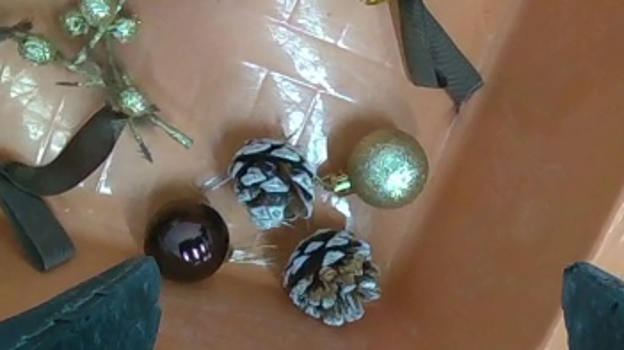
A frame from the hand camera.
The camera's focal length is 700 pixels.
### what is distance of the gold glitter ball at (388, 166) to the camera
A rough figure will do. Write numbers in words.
thirty-three centimetres

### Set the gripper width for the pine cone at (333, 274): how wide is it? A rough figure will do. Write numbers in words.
four centimetres

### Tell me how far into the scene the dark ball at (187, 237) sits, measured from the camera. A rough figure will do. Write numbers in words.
thirty centimetres

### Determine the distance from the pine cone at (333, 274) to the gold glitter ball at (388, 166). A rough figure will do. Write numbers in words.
six centimetres

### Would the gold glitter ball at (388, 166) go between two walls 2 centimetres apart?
nope

